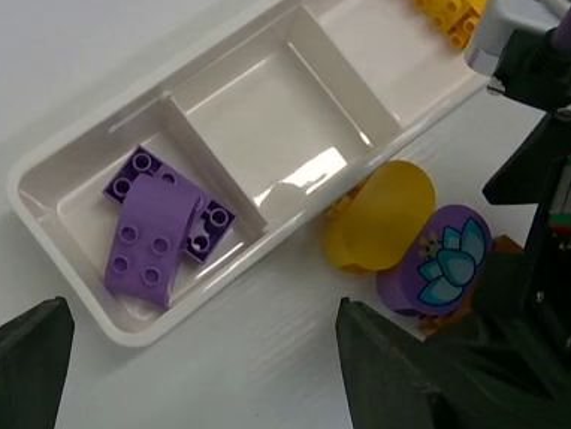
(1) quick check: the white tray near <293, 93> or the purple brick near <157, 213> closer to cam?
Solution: purple brick
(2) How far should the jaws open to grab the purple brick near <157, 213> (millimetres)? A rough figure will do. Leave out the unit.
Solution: 33
